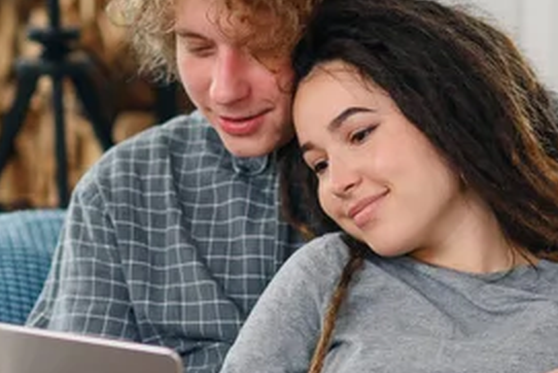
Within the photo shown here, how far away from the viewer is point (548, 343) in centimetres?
164

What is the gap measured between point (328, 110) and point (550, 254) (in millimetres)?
243

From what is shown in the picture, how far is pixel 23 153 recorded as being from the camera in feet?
12.6

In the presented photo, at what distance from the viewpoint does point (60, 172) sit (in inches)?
129

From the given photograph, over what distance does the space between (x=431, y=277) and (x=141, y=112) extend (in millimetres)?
1921

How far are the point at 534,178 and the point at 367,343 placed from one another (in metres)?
0.21

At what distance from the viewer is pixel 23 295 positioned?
2180 mm

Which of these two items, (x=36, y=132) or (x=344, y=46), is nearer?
(x=344, y=46)

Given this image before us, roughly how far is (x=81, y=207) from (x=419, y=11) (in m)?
0.42

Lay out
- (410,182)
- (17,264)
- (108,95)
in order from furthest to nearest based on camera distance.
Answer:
(108,95) > (17,264) > (410,182)

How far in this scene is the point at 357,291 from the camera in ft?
5.61

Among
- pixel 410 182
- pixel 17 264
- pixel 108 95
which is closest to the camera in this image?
pixel 410 182

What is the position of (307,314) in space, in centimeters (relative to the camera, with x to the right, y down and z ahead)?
(3, 11, 169)

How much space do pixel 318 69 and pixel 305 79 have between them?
15 millimetres

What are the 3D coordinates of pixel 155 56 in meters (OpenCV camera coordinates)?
(-0.13, -0.14, 2.00)

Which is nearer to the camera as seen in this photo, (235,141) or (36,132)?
(235,141)

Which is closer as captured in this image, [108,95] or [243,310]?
[243,310]

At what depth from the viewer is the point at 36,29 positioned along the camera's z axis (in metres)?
3.21

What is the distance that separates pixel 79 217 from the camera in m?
1.93

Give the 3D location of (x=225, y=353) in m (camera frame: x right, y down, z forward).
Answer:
(-0.05, 0.17, 1.91)

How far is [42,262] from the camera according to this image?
2227 mm

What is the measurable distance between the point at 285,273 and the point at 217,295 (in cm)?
20

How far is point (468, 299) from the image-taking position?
5.54ft
